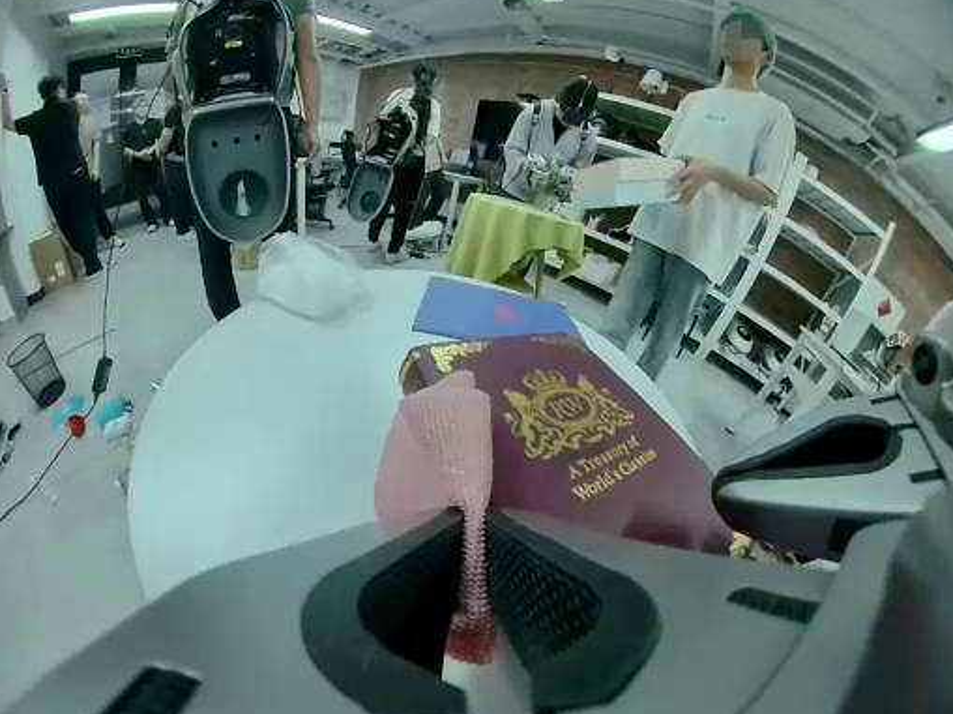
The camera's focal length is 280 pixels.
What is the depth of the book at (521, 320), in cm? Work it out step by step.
Physical size ~ 20.3 cm
Edges: (422, 302), (577, 331)
Size in pixels = sqrt((577 - 422)**2 + (331 - 302)**2) = 158 px
Distance = focal length * physical size / size in pixels = 280 * 20.3 / 158 = 36.0 cm
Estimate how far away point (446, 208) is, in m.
3.298
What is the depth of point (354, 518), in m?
0.137
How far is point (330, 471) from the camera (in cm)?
15.4
